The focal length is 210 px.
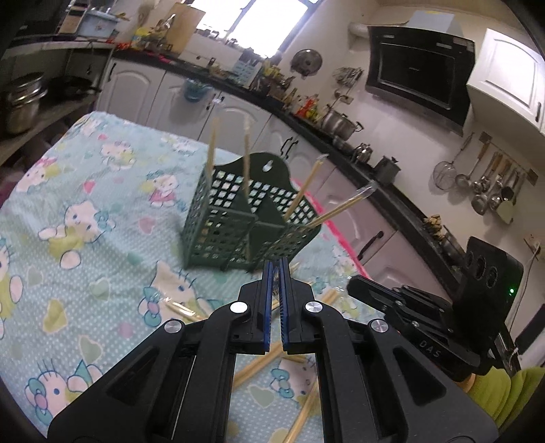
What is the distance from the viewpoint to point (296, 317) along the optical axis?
76mm

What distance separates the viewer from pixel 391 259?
56.5cm

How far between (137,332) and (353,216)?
71.8 centimetres

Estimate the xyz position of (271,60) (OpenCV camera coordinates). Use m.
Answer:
(-0.006, -1.448, 1.540)

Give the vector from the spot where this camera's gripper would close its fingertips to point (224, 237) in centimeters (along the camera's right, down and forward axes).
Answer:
(-5.7, -1.1, 11.9)

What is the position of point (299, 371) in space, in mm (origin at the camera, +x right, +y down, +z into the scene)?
(36, 196, 215)

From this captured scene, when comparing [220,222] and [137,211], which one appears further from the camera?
[137,211]

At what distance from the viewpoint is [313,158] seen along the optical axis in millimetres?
961

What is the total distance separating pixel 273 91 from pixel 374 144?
3.279 feet

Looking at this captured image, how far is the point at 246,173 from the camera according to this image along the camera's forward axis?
267 mm

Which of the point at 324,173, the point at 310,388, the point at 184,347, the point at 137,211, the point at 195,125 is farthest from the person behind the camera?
the point at 195,125

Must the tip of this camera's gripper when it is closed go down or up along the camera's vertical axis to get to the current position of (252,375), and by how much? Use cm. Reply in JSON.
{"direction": "down", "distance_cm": 14.0}

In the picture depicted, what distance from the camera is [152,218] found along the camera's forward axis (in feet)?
0.933

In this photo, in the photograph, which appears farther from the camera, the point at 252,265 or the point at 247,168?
the point at 252,265

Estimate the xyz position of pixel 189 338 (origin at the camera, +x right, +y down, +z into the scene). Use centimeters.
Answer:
(-3.1, 4.5, 6.5)

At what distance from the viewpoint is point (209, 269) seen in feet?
0.905

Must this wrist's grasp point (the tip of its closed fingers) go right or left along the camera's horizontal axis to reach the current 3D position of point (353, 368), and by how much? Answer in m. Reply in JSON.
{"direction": "right", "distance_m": 0.024}

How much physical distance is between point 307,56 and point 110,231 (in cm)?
208.5

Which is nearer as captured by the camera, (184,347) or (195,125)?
(184,347)

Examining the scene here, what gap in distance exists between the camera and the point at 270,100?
1532 mm

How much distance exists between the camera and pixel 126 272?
0.196 meters

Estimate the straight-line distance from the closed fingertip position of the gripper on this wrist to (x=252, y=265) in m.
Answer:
0.188

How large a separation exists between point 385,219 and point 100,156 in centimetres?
78.1

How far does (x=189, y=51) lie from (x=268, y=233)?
1.855 meters

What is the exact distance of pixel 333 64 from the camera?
165.5 cm

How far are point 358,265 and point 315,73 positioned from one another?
1.950 m

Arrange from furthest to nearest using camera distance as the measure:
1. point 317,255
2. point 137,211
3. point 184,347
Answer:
1. point 317,255
2. point 137,211
3. point 184,347
